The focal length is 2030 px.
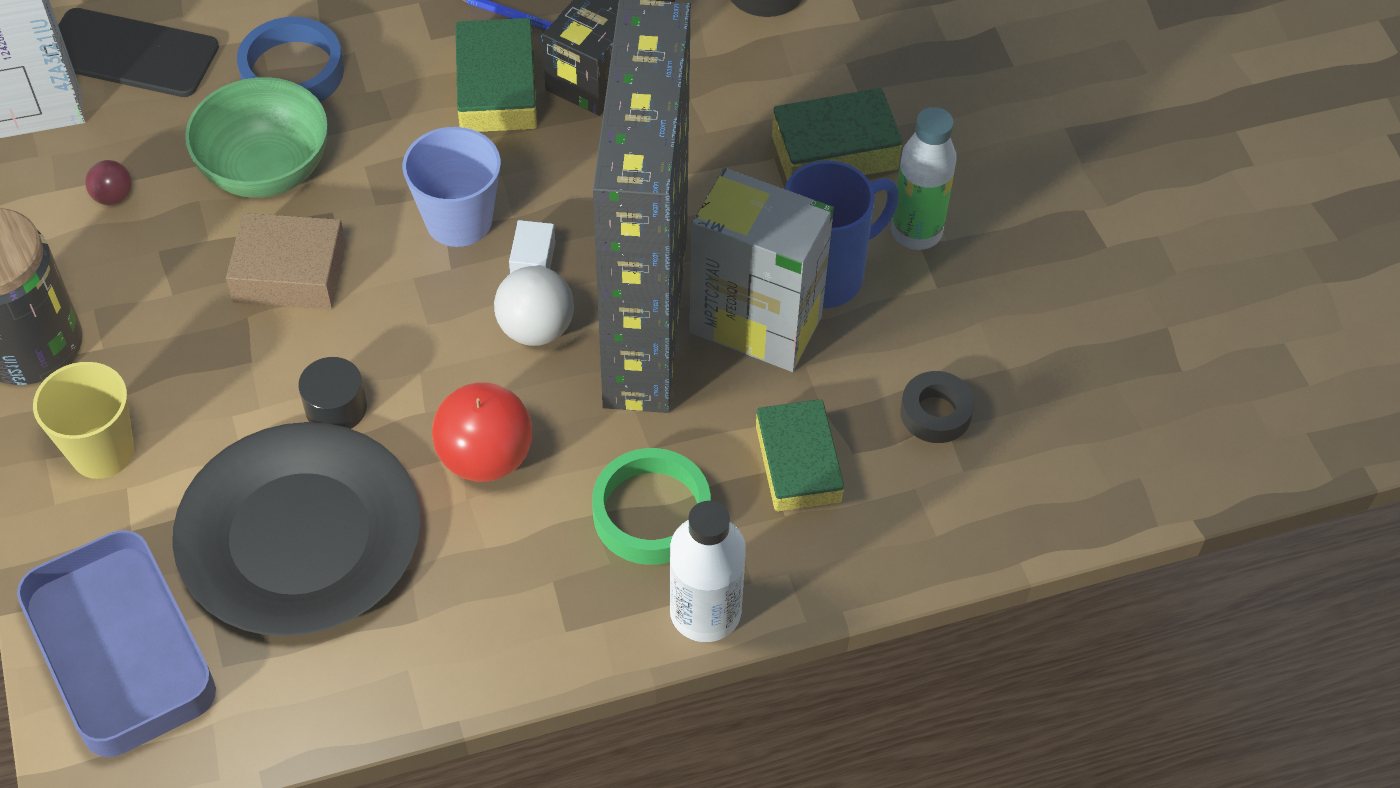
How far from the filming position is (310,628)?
5.100 ft

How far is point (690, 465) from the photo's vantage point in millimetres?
1630

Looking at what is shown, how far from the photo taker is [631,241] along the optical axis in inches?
58.91

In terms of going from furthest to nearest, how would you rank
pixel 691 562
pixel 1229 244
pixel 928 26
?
pixel 928 26 > pixel 1229 244 > pixel 691 562

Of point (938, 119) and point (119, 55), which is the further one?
point (119, 55)

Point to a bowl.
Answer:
(257, 136)

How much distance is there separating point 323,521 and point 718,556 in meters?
0.344

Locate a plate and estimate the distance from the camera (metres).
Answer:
(296,529), 1.615 metres

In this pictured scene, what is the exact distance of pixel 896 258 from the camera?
177.9cm

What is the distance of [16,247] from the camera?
5.253 ft

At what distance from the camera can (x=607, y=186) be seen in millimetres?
1451

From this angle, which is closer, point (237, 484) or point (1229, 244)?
point (237, 484)

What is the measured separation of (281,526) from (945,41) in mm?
778

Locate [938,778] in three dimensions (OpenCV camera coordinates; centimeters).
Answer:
(26.8, 43.3, 228.9)

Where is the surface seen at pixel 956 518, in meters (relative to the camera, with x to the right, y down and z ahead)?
(0.206, 0.100, 1.635)

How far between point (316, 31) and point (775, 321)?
550mm

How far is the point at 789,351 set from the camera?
5.537 feet

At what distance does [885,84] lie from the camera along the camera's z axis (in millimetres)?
1892

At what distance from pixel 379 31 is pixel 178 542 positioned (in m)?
0.572
